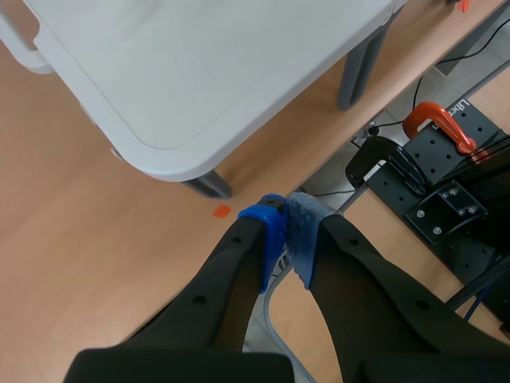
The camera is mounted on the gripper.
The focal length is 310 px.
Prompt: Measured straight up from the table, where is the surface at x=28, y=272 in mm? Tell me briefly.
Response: It's 0 mm up.

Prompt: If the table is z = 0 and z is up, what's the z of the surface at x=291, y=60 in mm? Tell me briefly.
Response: Its height is 226 mm.

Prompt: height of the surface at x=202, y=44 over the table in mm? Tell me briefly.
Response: Its height is 227 mm.

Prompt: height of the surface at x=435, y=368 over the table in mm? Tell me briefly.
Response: It's 424 mm up.

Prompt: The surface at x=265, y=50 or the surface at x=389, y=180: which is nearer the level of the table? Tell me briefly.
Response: The surface at x=389, y=180 is lower.

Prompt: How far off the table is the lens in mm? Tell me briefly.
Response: It's 476 mm up.

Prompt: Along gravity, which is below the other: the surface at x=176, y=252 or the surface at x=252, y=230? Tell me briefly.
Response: The surface at x=176, y=252 is lower.

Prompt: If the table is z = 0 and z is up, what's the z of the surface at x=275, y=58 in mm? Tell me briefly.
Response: It's 226 mm up.

